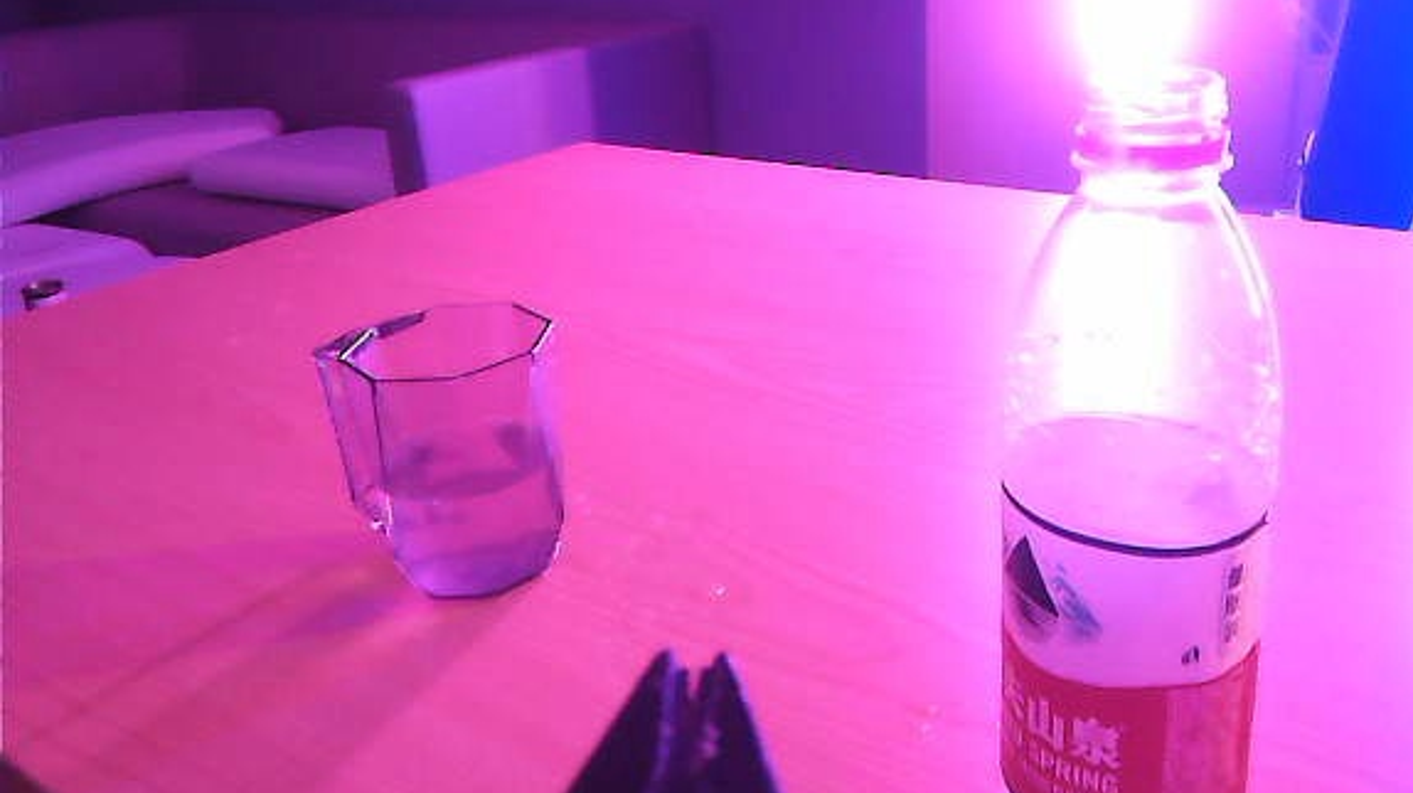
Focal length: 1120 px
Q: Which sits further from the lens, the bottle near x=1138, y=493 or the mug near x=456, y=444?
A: mug
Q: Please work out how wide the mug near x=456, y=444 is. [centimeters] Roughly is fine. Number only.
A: 8
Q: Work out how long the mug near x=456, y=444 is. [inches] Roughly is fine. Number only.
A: 5
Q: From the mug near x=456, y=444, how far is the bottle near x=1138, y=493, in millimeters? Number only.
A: 270
